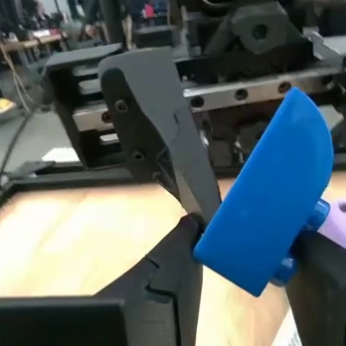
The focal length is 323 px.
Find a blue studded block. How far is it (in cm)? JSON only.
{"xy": [269, 203], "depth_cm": 8.2}
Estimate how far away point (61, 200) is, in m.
0.515
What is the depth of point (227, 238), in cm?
8.2
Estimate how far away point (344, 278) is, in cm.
6.4
